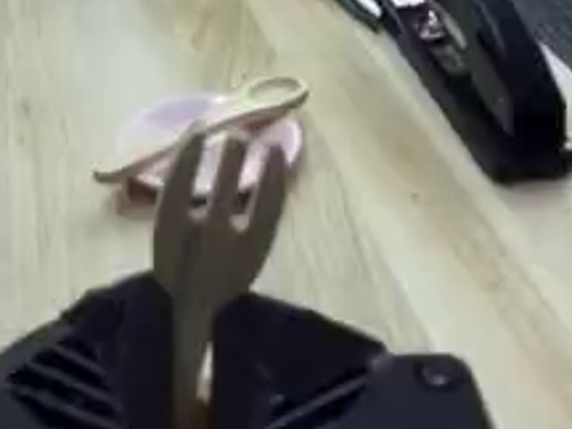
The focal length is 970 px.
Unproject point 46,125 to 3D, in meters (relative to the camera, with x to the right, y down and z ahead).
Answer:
(-0.109, -0.041, 0.433)

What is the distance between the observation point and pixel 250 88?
45.7 centimetres

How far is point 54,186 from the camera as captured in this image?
0.40 metres

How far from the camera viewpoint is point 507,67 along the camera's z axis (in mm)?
403

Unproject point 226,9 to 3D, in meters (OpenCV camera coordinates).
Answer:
(-0.034, -0.113, 0.532)

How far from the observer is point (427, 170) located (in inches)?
16.08

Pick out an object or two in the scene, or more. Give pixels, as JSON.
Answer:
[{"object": "wooden fork", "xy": [218, 213]}]

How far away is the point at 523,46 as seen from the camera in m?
0.41

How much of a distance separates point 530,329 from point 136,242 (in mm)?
144

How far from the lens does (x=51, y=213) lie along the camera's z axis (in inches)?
14.97

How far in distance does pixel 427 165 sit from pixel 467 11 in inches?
2.93

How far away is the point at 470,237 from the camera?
1.222 feet

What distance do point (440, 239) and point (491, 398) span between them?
8.0cm

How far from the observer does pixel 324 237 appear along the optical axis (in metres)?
0.37

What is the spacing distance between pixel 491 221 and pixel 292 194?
0.256ft
